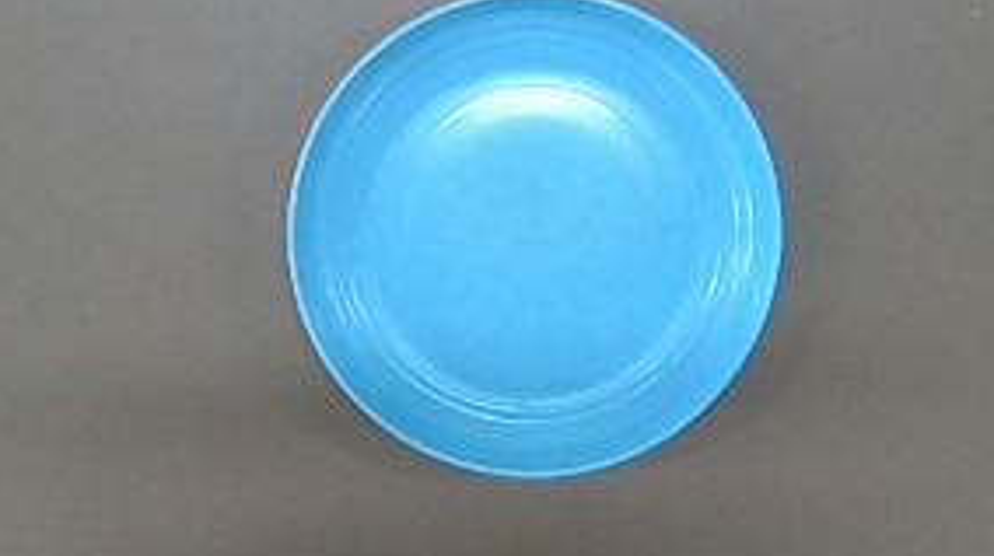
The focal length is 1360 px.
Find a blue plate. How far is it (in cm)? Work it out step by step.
Location: (533, 197)
Edges: (288, 232), (778, 232)
Apparent size = 778 − 288 = 490 px
True size ≈ 19.5 cm
Depth = focal length × true size ÷ apparent size = 1360 × 19.5 ÷ 490 = 54.1 cm
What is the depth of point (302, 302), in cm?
54.4
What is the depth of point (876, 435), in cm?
57.7
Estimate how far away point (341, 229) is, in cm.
55.2
